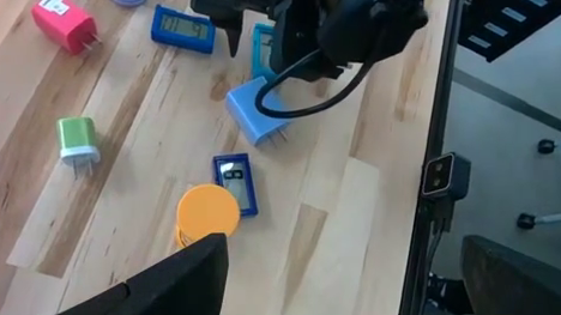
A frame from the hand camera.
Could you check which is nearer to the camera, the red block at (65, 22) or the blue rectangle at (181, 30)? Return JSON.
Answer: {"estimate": "red block"}
